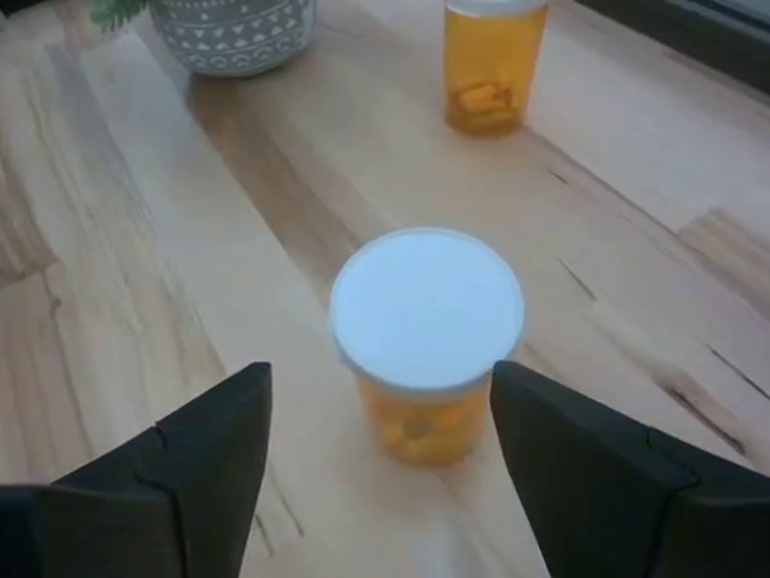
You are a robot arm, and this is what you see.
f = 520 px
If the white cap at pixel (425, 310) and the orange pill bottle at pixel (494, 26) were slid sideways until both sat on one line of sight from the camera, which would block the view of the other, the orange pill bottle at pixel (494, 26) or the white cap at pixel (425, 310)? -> The white cap
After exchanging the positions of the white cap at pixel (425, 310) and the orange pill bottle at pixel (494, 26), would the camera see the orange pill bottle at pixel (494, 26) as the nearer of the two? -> Yes
